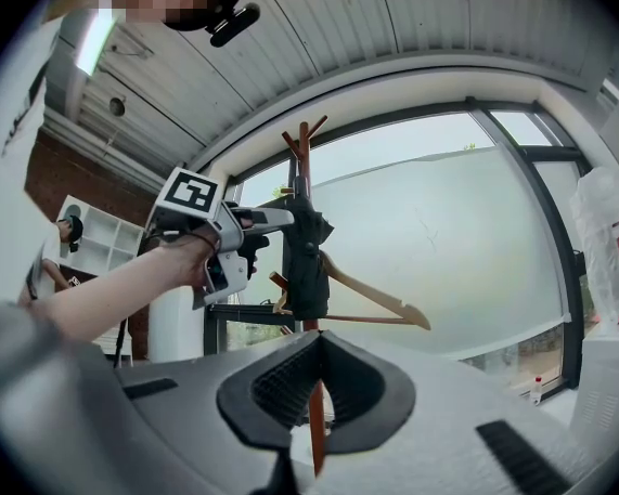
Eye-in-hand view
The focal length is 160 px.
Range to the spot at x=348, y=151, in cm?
122.2 centimeters
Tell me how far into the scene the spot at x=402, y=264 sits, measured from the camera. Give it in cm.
79.8 centimeters
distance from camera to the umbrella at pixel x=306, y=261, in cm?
27.2 centimeters
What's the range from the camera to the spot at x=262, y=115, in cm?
123.8 centimeters
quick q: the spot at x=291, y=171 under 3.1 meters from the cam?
Yep
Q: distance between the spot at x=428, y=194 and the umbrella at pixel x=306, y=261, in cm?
95.9 centimeters
